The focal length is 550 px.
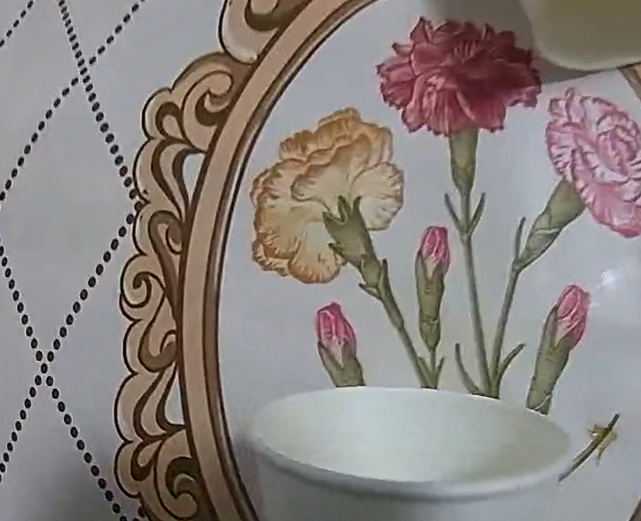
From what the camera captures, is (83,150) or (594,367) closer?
(594,367)

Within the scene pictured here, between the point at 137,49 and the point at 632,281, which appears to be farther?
the point at 137,49

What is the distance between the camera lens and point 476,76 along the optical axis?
0.163 meters

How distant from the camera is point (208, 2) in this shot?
181 millimetres

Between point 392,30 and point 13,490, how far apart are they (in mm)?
204

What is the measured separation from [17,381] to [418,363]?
0.139 meters

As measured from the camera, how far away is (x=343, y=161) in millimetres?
165

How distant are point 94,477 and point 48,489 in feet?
0.074

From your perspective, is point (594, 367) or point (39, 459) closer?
point (594, 367)

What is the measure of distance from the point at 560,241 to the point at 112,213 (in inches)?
5.51

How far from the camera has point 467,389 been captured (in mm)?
150

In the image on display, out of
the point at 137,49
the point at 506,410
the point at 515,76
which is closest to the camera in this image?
the point at 506,410

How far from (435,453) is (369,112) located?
10.1 centimetres

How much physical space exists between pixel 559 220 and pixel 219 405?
11.5 cm

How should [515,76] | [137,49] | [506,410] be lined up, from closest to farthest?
[506,410], [515,76], [137,49]

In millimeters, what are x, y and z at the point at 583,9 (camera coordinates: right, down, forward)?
(64, -72, 126)

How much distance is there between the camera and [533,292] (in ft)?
0.496

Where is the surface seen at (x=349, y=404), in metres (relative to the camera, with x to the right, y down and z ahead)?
(0.008, 0.039, 0.148)

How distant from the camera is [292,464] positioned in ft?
0.311

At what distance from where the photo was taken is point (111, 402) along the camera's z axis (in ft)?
0.548

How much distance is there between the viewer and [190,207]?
0.559 ft

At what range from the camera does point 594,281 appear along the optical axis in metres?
0.149

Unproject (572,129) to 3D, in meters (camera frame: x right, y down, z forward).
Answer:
(0.074, -0.044, 0.157)
